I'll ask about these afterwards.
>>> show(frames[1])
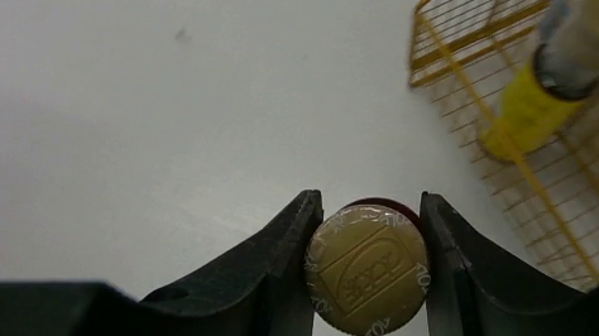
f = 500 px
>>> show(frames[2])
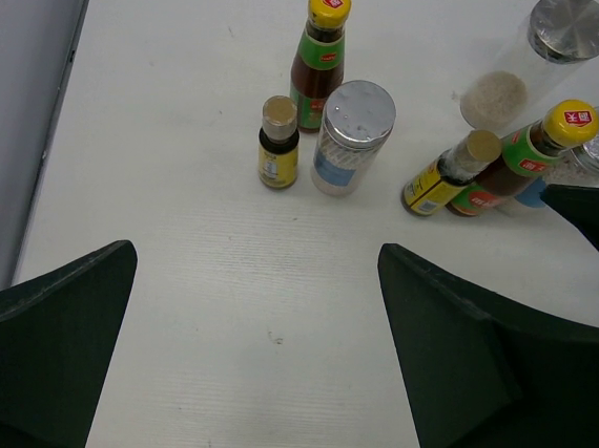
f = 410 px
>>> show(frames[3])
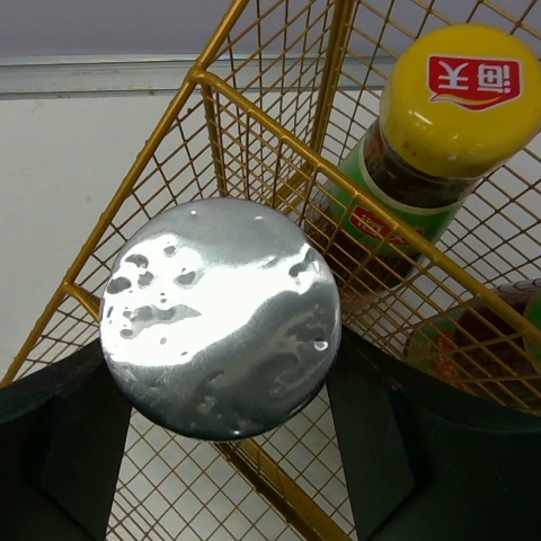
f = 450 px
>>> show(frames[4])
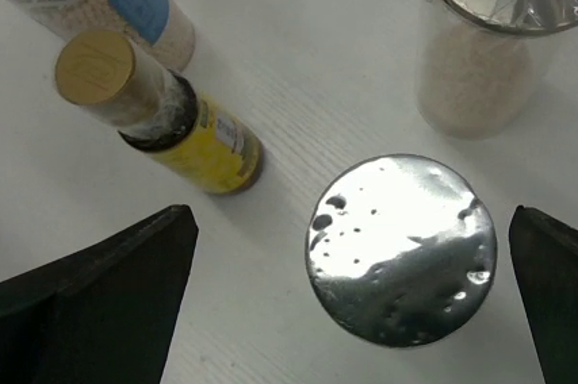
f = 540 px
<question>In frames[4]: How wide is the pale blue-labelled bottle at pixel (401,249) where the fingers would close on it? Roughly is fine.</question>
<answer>around 0.06 metres</answer>
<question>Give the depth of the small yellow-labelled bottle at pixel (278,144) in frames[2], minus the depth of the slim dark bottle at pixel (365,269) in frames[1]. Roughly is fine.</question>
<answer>0.25 metres</answer>
